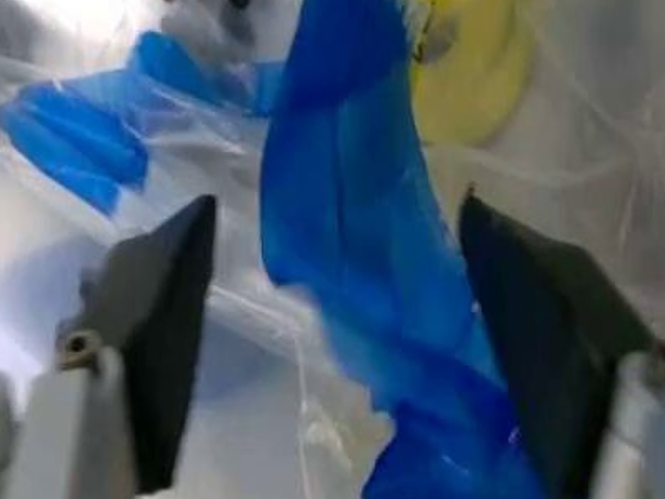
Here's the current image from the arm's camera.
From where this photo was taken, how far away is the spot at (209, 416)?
The spot at (209, 416) sits about 16 centimetres away.

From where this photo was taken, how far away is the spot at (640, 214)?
The spot at (640, 214) sits about 21 centimetres away.

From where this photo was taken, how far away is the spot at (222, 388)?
The spot at (222, 388) sits about 17 centimetres away.

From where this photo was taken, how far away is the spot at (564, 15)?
The spot at (564, 15) sits about 20 centimetres away.

